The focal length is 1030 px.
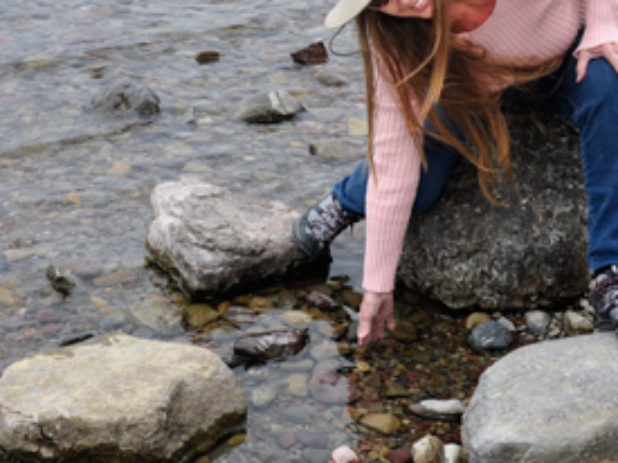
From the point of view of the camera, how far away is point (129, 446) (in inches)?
148

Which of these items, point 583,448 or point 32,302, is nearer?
point 583,448

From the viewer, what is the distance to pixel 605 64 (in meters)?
4.09

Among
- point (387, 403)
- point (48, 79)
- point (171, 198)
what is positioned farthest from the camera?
point (48, 79)

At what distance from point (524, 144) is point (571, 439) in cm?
156

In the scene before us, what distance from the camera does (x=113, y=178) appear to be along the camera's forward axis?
618 centimetres

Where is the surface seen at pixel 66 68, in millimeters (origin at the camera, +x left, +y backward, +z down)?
(1853, -7752, -1246)

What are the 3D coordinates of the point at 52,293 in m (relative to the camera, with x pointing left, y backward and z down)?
(1.26, -5.00, 0.30)

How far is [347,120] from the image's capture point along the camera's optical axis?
6955 millimetres

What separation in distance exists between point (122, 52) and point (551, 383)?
5299 millimetres

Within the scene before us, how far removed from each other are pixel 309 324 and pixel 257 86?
312 cm

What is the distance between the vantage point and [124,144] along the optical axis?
6585 mm

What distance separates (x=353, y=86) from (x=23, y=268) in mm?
3175

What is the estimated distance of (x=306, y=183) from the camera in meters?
6.12

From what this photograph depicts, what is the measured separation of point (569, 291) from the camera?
15.8 ft

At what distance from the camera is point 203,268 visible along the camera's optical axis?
4856 mm

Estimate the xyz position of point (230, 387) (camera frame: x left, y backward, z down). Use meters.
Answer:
(0.31, -4.08, 0.62)

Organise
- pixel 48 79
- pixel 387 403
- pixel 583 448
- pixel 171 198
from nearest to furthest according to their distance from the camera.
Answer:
pixel 583 448 → pixel 387 403 → pixel 171 198 → pixel 48 79

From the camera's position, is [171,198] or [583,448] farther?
[171,198]

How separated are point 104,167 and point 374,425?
288cm

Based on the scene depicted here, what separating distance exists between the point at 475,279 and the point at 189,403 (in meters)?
1.53

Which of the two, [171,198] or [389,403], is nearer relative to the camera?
[389,403]

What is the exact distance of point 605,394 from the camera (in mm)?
3664
